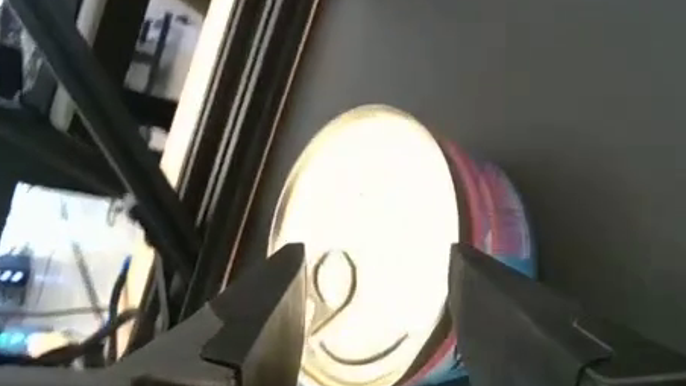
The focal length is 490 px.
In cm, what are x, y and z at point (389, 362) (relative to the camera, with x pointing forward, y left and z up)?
(12.4, -1.2, -4.2)

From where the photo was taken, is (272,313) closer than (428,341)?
Yes

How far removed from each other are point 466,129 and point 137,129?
169 millimetres

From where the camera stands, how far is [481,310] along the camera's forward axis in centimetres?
9.0

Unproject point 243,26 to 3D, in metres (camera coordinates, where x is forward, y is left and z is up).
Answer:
(0.306, 0.063, 0.105)

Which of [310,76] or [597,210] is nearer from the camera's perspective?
[597,210]

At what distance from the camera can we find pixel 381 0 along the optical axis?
0.232 metres

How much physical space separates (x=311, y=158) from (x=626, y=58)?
10.0cm

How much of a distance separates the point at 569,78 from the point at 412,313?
0.087 meters

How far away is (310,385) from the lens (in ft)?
0.464

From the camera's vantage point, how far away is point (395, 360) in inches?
4.83

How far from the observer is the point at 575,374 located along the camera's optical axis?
62 mm

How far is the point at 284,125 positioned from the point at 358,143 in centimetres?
13.2

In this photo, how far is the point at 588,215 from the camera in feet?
0.453

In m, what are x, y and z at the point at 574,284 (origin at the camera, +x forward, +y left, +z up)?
(0.137, -0.064, -0.025)

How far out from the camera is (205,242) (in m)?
0.287

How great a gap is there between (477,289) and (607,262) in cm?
6.0

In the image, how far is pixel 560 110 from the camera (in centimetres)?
15.0

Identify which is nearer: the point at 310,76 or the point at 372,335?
the point at 372,335

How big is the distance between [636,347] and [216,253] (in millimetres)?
254

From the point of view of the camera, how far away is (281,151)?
0.905 feet

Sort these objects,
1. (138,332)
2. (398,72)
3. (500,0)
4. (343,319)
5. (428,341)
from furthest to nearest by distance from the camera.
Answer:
(138,332) > (398,72) > (500,0) > (343,319) > (428,341)

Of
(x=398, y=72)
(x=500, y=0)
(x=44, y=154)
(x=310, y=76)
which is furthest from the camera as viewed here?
(x=44, y=154)
